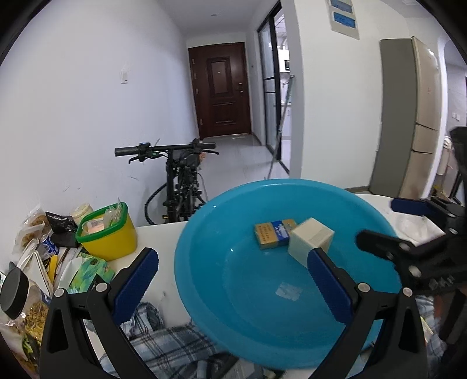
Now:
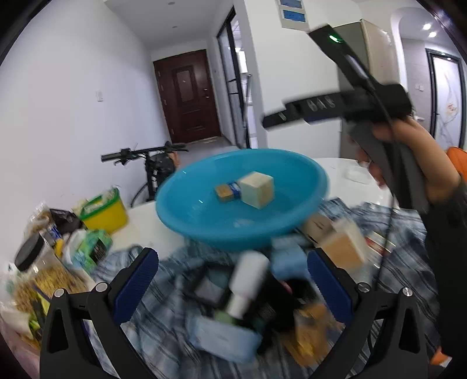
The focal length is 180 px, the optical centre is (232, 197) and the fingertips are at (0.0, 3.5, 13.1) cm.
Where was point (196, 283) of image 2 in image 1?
[224, 374]
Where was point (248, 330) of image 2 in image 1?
out of view
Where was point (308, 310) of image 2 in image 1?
out of view
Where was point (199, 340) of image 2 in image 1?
out of view
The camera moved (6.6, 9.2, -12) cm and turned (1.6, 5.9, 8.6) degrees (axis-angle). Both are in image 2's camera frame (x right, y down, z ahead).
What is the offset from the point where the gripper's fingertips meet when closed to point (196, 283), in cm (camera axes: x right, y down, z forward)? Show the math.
Same point in image 1: (224, 374)
Lens distortion: too large to triangulate
Depth ≈ 25.4 cm
Right of the camera ≈ -5.7 cm
Down from the camera ≈ 13.6 cm
From the fingertips = (right, down, depth) − fingertips = (-5.7, 13.6, 25.4) − (0.0, 3.5, 13.1) = (-5.7, 10.1, 12.3) cm
Would closing now pinch that exact spot? no
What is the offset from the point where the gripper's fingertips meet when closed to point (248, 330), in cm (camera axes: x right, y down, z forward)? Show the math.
Same point in image 1: out of view, so can't triangulate
Depth ≈ 17.1 cm
Right of the camera ≈ 1.9 cm
Down from the camera ≈ 16.0 cm
From the fingertips = (right, down, depth) − fingertips = (1.9, 16.0, 17.1) − (0.0, 3.5, 13.1) = (1.9, 12.5, 4.0) cm
Would closing now pinch that exact spot? no
